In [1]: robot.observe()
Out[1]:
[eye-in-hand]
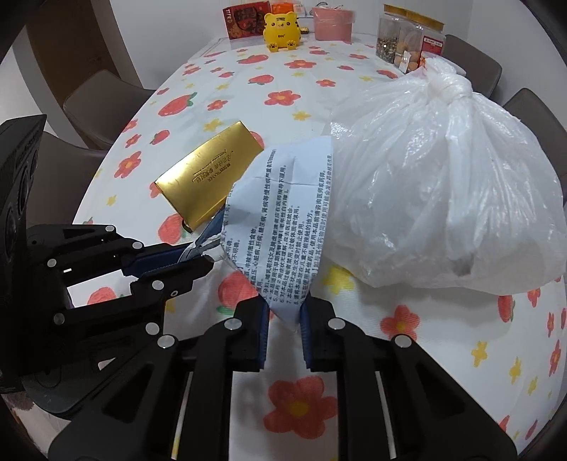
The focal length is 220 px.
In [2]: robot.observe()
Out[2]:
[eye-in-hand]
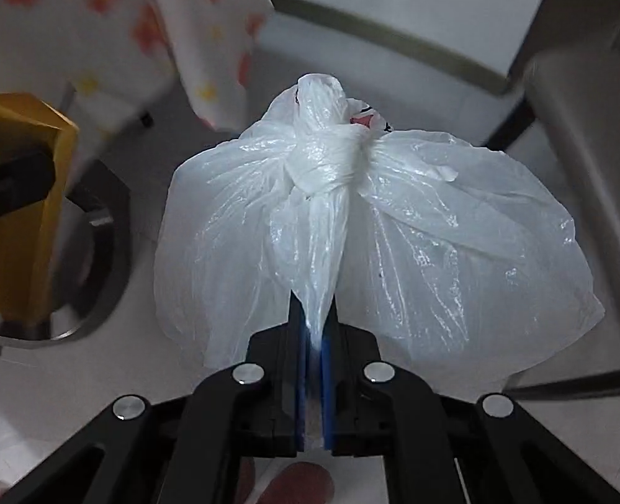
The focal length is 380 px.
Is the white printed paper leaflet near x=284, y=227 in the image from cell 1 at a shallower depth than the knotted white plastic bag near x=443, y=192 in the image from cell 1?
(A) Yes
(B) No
(B) No

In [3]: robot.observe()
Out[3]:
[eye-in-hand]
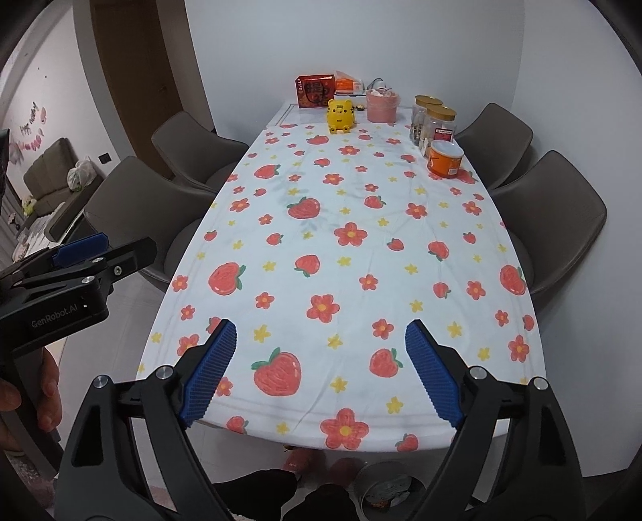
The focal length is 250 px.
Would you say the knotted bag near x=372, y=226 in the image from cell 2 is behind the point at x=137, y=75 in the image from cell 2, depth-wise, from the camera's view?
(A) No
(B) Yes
(A) No

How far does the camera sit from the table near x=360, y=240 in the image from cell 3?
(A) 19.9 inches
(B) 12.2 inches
(A) 19.9 inches

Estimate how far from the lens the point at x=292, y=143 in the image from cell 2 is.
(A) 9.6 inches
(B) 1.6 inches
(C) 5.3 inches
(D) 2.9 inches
(C) 5.3 inches

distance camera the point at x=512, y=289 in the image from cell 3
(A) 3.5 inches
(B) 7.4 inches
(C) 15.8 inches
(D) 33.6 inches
(C) 15.8 inches

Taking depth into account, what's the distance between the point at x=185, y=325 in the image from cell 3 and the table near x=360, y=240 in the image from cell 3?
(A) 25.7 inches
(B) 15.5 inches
(B) 15.5 inches

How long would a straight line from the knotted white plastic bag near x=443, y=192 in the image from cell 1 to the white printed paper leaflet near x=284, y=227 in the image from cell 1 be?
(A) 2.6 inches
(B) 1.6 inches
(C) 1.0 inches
(A) 2.6 inches

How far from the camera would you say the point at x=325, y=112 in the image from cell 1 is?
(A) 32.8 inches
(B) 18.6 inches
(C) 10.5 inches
(C) 10.5 inches

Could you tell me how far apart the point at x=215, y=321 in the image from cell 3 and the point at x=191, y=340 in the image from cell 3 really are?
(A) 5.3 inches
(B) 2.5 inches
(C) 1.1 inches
(B) 2.5 inches

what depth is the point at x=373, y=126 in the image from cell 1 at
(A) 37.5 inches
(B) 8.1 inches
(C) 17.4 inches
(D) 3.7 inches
(D) 3.7 inches

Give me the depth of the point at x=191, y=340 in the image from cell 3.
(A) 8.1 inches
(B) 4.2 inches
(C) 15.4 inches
(C) 15.4 inches

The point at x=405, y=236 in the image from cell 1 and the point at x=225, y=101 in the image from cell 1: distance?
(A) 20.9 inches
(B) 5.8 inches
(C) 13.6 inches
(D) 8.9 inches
(C) 13.6 inches

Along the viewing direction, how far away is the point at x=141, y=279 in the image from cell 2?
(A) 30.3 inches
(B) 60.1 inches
(A) 30.3 inches

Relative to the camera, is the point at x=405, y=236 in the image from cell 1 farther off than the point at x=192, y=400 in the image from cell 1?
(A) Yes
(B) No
(A) Yes

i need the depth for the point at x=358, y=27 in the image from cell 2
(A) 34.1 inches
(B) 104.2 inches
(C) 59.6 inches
(A) 34.1 inches

